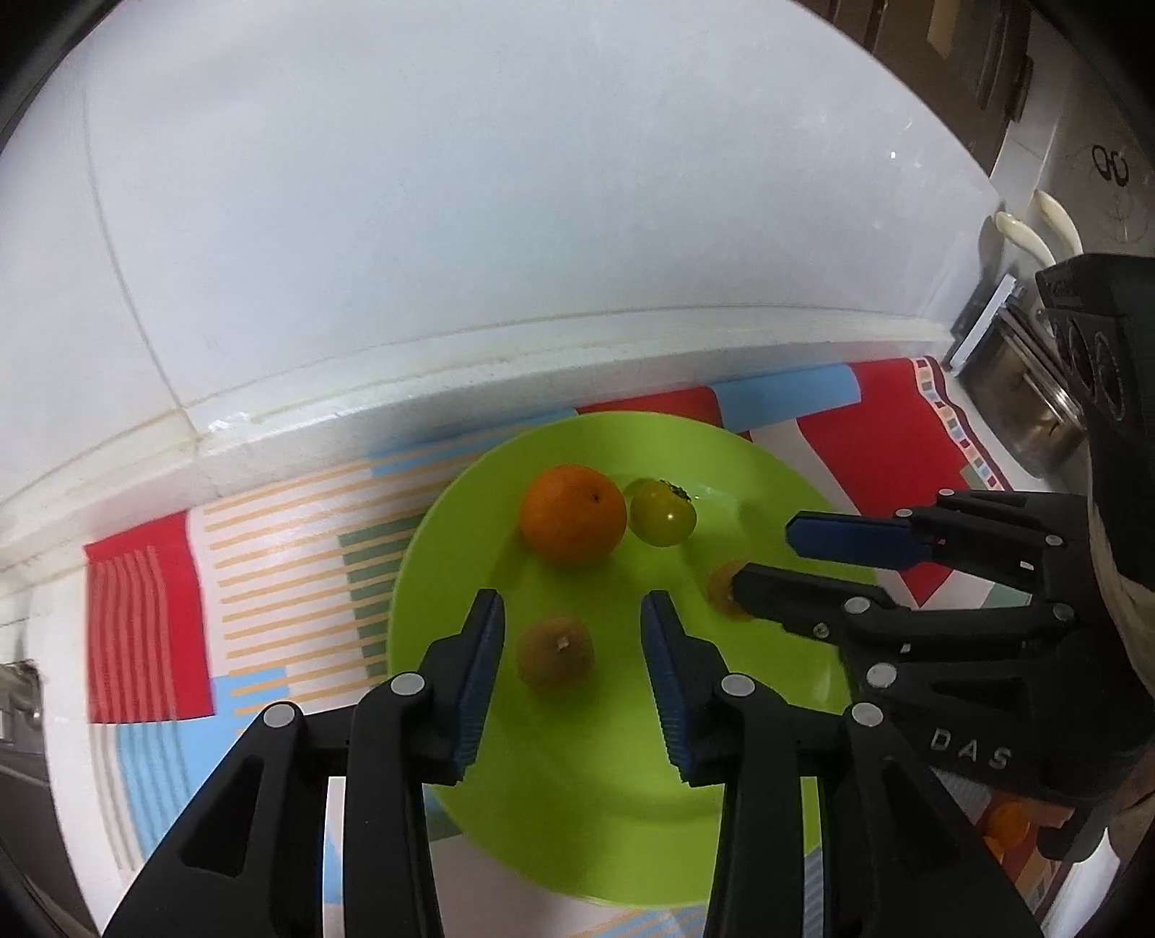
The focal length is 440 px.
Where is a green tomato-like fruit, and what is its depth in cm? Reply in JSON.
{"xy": [663, 511], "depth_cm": 17.9}
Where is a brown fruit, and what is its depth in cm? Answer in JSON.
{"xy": [554, 654], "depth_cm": 13.8}
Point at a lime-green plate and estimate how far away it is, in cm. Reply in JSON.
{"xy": [600, 809], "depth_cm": 12.3}
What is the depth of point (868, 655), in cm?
8.3
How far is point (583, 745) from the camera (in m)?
0.141
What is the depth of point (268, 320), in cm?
13.2
